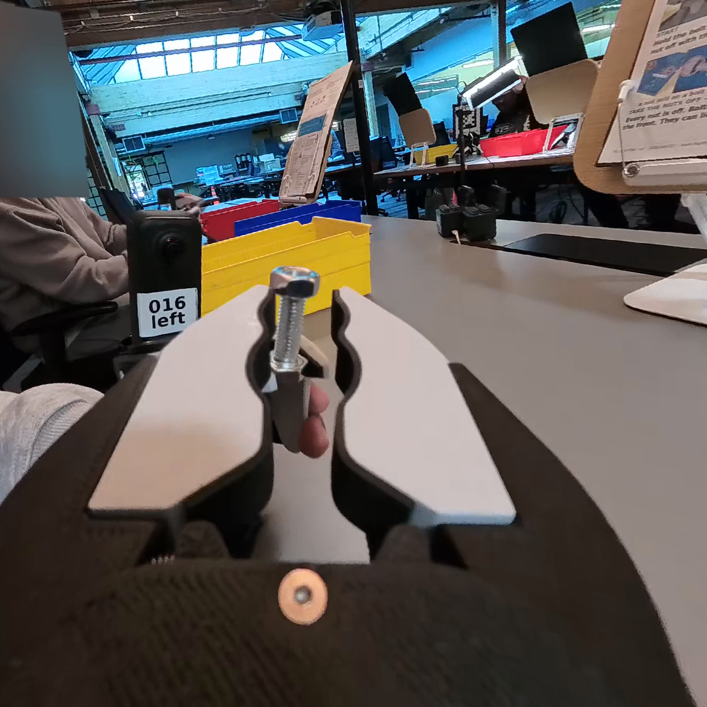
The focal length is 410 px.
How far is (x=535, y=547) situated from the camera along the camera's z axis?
6.7cm

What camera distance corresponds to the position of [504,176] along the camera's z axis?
221.5cm

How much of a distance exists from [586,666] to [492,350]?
0.38m

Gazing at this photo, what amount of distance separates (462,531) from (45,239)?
1.00 metres

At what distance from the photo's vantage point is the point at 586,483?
0.27 meters

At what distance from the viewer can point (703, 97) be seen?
0.35m

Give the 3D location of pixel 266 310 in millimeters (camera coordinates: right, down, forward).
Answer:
(-26, -13, 114)

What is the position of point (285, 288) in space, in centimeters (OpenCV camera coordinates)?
(-2.5, -2.5, 14.2)

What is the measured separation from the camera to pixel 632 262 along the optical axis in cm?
57.0

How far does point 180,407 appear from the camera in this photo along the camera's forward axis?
80mm

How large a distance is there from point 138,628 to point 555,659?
0.05 meters

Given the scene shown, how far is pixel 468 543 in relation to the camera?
67mm

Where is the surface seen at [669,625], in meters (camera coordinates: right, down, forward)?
(0.129, 0.110, 0.201)

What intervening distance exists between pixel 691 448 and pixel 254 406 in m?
0.30

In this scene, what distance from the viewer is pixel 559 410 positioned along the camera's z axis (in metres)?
0.33

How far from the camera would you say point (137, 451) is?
0.232 feet

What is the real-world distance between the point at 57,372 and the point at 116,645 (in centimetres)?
111.3
